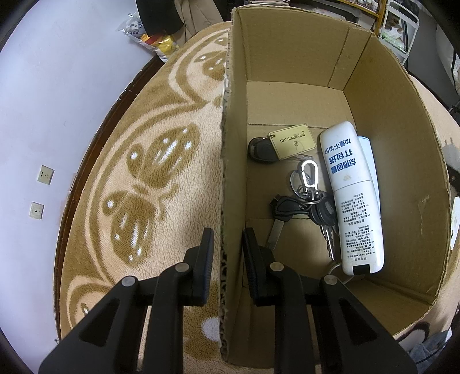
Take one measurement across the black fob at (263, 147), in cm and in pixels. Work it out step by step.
Physical size ≈ 2.6 cm
Endpoints: (263, 137), (263, 163)
Apparent size = 163 - 137 = 26 px
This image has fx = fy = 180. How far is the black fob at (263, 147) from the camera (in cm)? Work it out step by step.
Depth = focal length * physical size / apparent size = 180 * 2.6 / 26 = 18.0 cm
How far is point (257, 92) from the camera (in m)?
0.193
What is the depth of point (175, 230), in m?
0.184
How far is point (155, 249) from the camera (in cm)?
18.3
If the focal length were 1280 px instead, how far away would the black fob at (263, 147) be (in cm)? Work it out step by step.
Depth = focal length * physical size / apparent size = 1280 * 2.6 / 26 = 128.0 cm
